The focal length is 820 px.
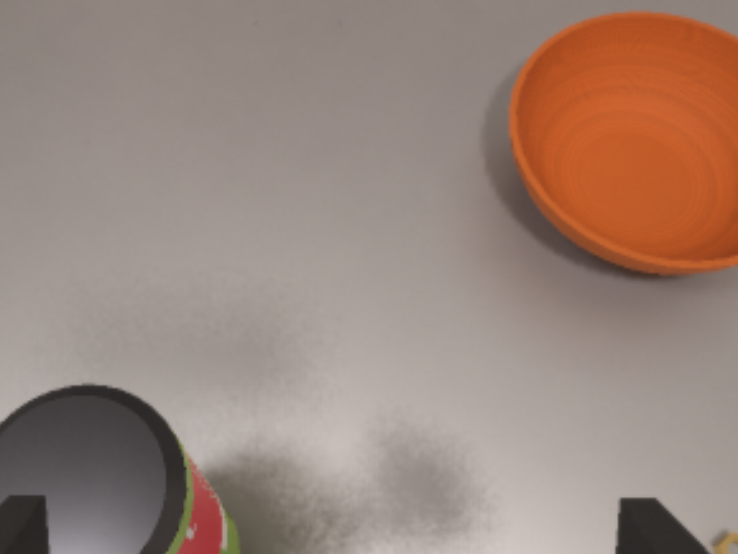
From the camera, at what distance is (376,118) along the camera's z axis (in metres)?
0.40

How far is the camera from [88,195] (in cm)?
37.6

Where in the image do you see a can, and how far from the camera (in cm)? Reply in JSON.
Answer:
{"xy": [111, 511], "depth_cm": 18.9}

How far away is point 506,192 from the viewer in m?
0.39

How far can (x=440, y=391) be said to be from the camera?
344 mm

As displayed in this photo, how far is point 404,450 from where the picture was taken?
13.12 inches

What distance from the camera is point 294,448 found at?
1.088 ft

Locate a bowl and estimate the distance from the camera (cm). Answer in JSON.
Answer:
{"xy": [665, 144], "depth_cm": 39.4}
